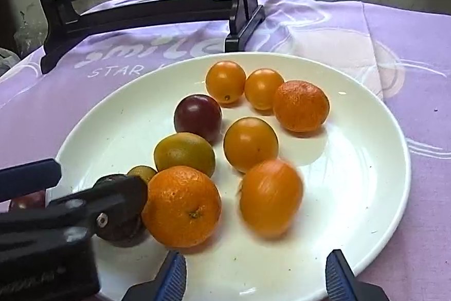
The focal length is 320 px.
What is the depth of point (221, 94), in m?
0.270
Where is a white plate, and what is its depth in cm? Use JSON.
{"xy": [242, 280], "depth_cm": 16.8}
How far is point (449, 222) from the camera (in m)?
0.181
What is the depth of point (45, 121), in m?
0.309
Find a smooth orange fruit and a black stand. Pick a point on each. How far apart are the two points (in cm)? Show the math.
Smooth orange fruit: at (250, 140), depth: about 20.5 cm
Black stand: at (70, 27), depth: about 44.8 cm
Gap in the image plane: about 40.8 cm
Depth gap = 44.8 - 20.5 = 24.3 cm
Total distance = sqrt(gap in the image plane^2 + depth gap^2) = sqrt(40.8^2 + 24.3^2) = 47.5 cm
